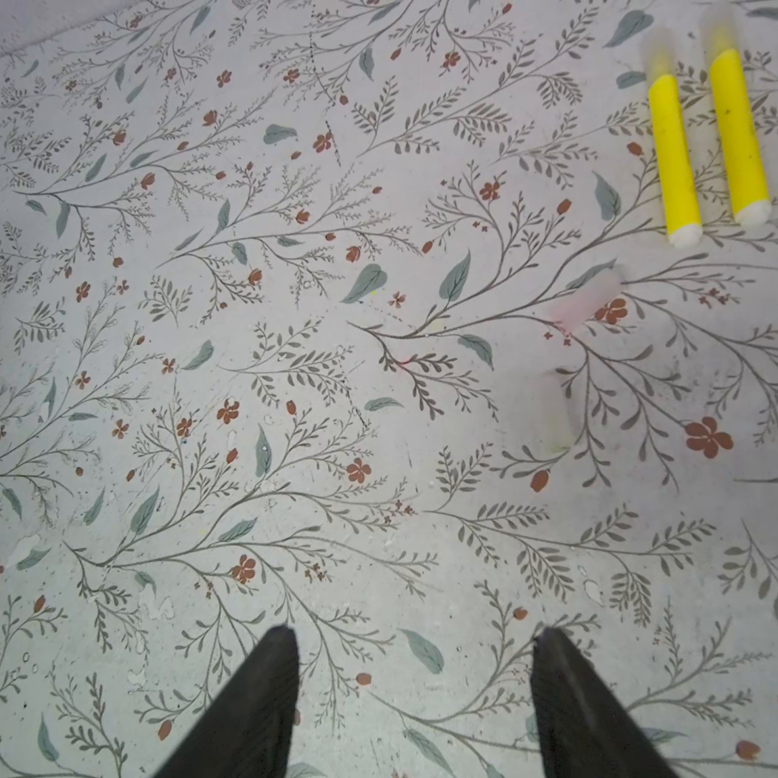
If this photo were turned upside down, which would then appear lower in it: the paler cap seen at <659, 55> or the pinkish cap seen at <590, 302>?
the paler cap
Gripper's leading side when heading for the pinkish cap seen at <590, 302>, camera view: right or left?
right
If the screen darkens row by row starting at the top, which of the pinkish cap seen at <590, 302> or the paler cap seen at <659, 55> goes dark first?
the paler cap
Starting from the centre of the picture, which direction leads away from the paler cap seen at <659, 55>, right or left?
left
